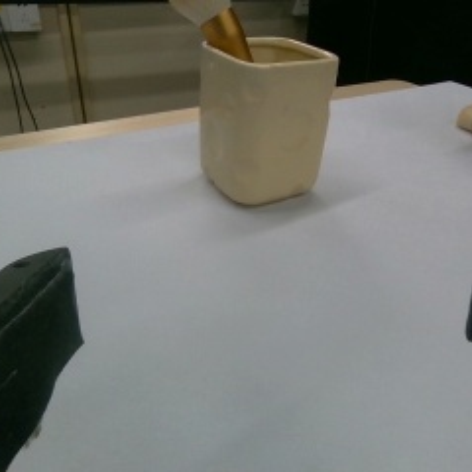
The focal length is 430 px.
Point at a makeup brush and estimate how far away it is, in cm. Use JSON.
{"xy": [229, 36], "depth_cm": 30.0}
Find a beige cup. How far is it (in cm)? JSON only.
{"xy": [266, 95], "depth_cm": 27.9}
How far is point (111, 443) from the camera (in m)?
0.177
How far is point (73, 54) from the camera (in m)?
1.364
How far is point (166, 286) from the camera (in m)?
0.257
